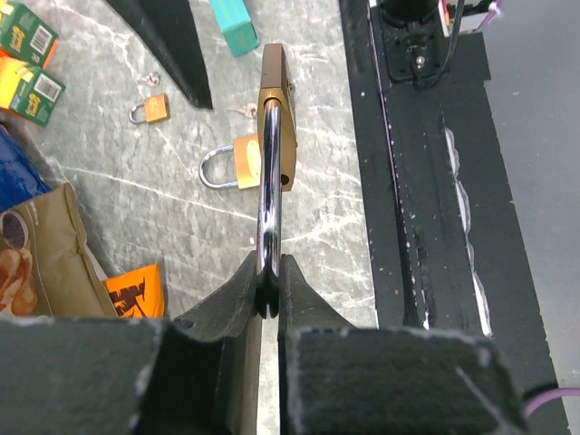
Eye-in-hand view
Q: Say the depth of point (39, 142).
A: I'd say 0.517 metres.
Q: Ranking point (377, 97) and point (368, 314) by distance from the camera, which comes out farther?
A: I'd go with point (377, 97).
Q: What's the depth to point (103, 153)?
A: I'd estimate 0.491 metres.
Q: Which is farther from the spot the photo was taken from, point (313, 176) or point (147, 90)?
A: That would be point (147, 90).
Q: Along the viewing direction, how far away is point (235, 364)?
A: 0.053 metres or so.
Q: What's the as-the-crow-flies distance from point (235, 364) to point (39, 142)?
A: The distance is about 0.603 metres.
